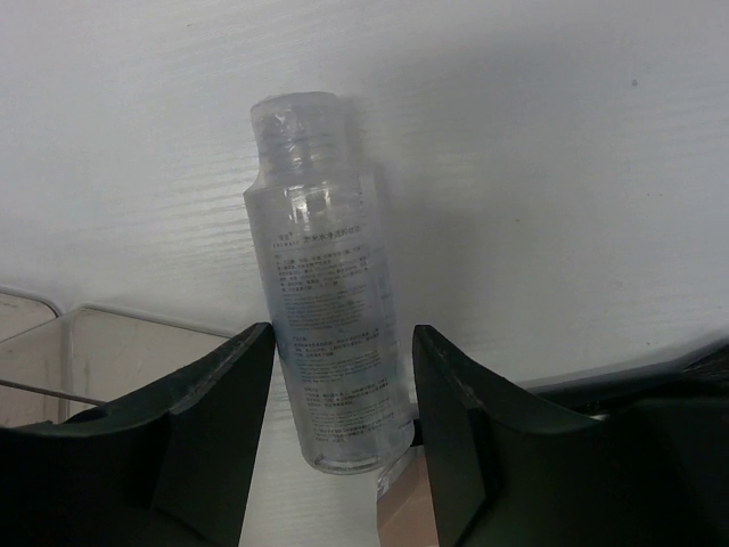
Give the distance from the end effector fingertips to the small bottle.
~4.9 centimetres.
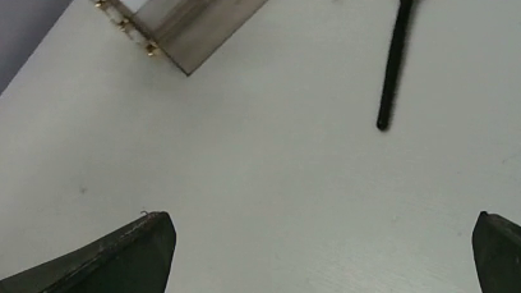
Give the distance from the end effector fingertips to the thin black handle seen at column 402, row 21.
~38.3 centimetres.
